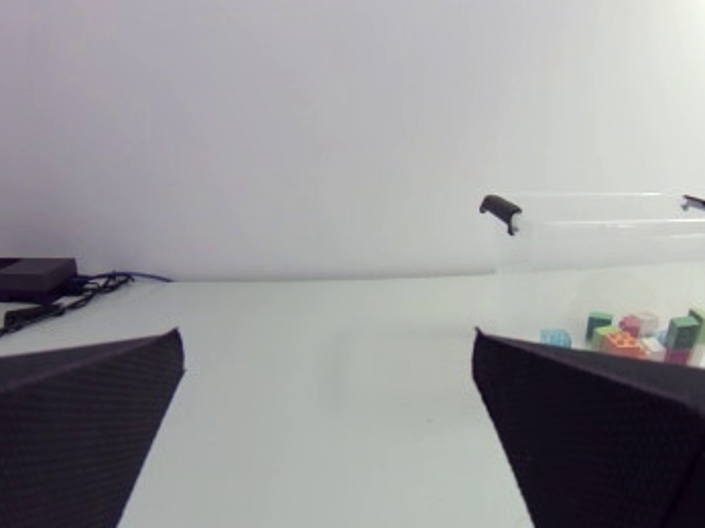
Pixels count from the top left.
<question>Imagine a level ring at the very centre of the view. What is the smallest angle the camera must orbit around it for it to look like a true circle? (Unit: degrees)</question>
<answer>74°</answer>
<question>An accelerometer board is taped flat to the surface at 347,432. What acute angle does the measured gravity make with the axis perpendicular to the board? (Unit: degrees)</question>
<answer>0°</answer>
